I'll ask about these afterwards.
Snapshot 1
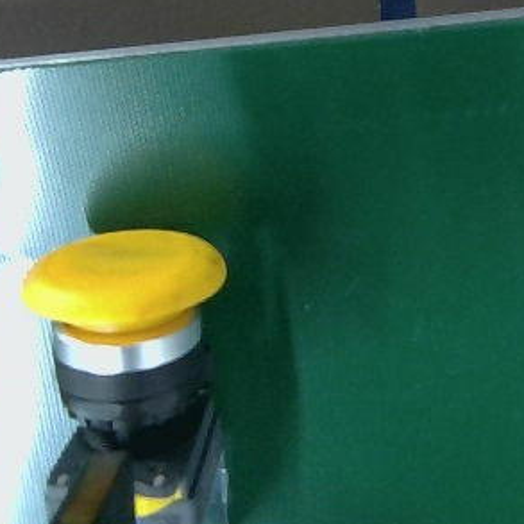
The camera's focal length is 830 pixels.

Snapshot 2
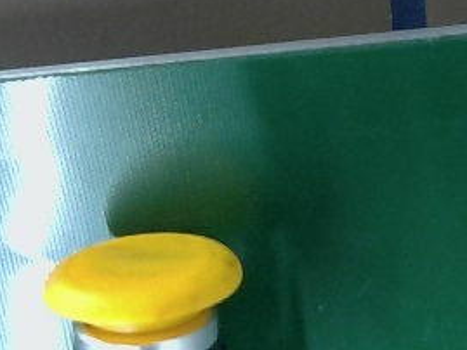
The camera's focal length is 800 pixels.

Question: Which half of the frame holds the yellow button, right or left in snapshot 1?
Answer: left

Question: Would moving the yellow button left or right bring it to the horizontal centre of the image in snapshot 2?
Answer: right

